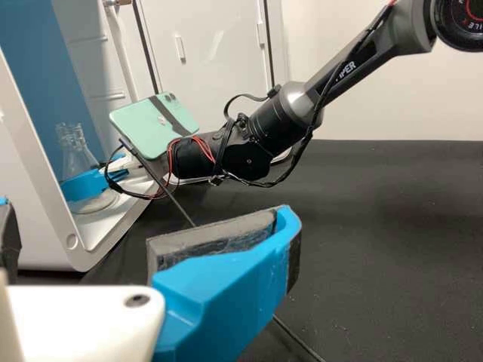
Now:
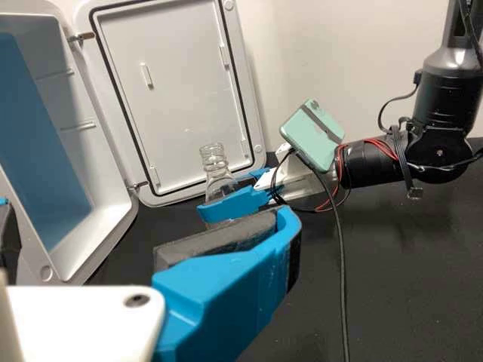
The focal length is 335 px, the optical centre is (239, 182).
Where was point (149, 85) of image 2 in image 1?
[182, 59]
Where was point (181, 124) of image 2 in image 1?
[210, 102]
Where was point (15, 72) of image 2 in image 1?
[48, 33]
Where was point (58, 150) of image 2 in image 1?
[85, 118]
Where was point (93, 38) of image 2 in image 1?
[130, 4]
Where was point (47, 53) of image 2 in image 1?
[81, 16]
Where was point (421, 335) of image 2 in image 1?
[455, 341]
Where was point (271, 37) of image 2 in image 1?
[309, 18]
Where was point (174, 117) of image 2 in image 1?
[204, 94]
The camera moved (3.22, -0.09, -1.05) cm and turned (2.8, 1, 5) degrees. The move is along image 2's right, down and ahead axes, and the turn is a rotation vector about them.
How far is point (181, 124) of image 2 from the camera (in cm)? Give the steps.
In image 1: (210, 102)
Lens distortion: small
Without the rotation = (210, 102) rotated by (-2.8, -1, -5) degrees = (198, 122)
Shift in x = 198 - 181 = 17 px
Pixels from centre = 198 - 239 = -41 px
Depth = (focal length * move right - pixels from centre * move ahead) / shift = (335 * 3.22 - (-41) * (-1.05)) / 17 = (1078.7 - 43.05) / 17 = 1035.65 / 17 = 60.9 cm
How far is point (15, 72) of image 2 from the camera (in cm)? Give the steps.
In image 1: (48, 33)
Lens distortion: small
Without the rotation = (48, 33) rotated by (-2.8, -1, -5) degrees = (32, 68)
Shift in x = 32 - 15 = 17 px
Pixels from centre = 32 - 239 = -207 px
Depth = (focal length * move right - pixels from centre * move ahead) / shift = (335 * 3.22 - (-207) * (-1.05)) / 17 = (1078.7 - 217.35) / 17 = 861.35 / 17 = 50.7 cm
